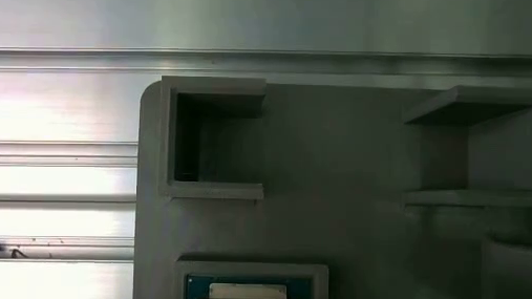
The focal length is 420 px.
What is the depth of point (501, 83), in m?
0.178
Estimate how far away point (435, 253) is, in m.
0.167
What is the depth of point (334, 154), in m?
0.169
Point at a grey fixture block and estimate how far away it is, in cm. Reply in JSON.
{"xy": [488, 148], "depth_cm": 15.6}
